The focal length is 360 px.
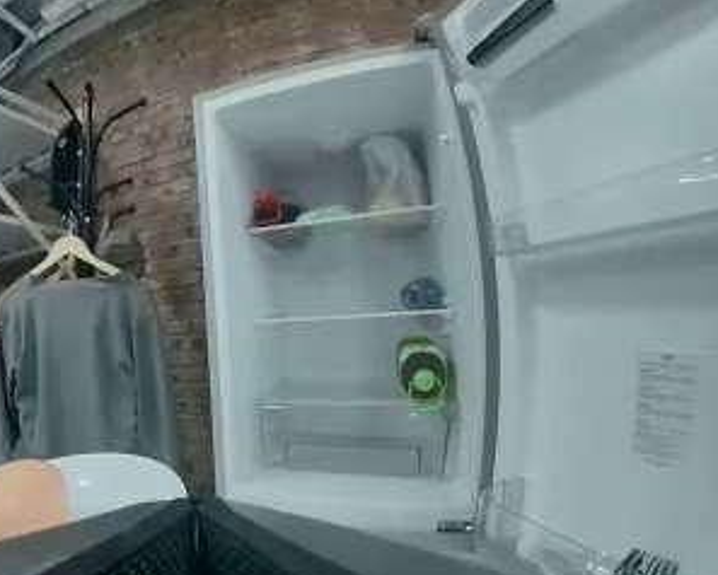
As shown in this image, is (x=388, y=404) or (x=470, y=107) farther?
(x=388, y=404)

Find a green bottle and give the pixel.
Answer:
(424, 366)

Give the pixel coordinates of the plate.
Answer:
(109, 479)

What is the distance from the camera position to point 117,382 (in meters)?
0.695

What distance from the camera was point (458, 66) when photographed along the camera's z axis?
50.9 centimetres

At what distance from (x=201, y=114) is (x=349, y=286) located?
57.9 centimetres

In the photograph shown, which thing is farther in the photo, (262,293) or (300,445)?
(262,293)

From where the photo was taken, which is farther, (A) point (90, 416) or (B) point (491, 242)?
(A) point (90, 416)

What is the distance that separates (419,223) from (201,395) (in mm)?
884

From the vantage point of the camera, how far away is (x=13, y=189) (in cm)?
125.7

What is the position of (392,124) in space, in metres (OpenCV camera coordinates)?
(0.088, -0.353, 0.826)

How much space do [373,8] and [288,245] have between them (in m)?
0.912

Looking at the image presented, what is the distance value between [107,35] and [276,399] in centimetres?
183.3

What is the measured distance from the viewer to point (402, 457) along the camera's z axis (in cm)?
69.2

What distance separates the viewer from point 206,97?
2.131ft

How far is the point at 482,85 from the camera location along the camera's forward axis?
483mm

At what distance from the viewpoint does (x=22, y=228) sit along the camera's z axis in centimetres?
94.8

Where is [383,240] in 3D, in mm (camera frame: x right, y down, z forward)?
(66, -126, 1043)

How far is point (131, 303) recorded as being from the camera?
73.1cm
